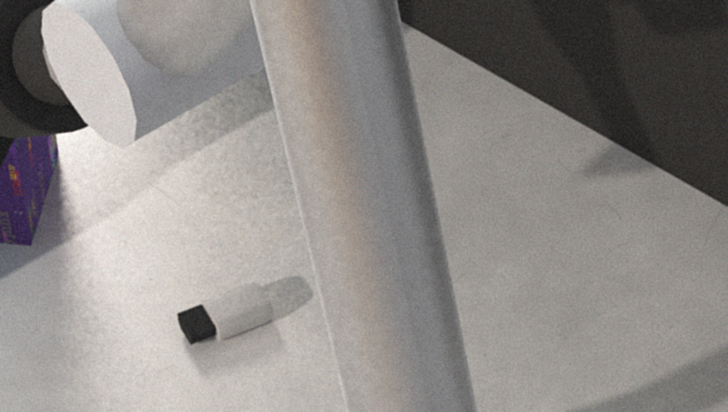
lens-to-plug near (227,313) distance (m) ... 1.59
distance from camera to the point at (619,402) (m) ... 1.56
depth order the point at (370,210) vs the point at (20,151) - farther ... point at (20,151)
camera-to-point at (672,184) distance (m) ... 1.69
Distance (the point at (197,111), the plug near (227,313)) (m) ... 0.21
